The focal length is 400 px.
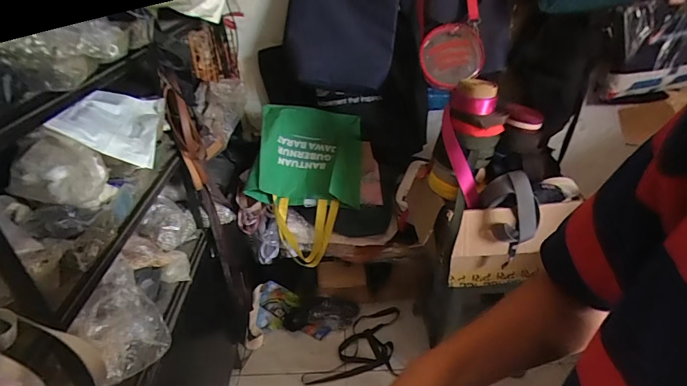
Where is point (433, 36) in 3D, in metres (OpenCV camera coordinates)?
(0.302, -0.523, 1.341)

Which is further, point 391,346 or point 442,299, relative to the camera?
point 391,346

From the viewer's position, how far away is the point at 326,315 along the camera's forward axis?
5.264 ft

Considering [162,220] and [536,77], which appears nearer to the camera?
[162,220]

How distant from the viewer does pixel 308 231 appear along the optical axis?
1422 mm

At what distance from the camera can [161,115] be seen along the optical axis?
35.63 inches

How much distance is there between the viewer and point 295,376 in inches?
57.11

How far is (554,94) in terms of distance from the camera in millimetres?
1437

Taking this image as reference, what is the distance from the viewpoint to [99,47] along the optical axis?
23.29 inches

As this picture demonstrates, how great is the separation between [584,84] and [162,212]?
1.489 metres

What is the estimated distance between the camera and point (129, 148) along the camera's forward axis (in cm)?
72.5

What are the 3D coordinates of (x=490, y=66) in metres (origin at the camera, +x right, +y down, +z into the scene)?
(0.497, -0.425, 1.351)

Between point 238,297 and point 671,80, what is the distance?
5.595ft

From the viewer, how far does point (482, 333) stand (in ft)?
1.096

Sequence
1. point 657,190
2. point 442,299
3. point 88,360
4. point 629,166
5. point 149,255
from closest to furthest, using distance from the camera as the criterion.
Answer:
point 657,190
point 629,166
point 88,360
point 149,255
point 442,299

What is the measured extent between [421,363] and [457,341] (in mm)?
37

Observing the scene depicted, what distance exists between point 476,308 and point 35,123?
1.675 m

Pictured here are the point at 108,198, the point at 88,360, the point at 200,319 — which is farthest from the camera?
the point at 200,319

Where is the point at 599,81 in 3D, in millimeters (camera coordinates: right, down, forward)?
(935, -408, 1463)

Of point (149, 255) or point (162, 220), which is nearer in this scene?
point (149, 255)

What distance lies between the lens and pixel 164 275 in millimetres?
947

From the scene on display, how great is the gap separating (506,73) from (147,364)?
4.415 ft

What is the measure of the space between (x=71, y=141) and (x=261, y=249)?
0.856 meters
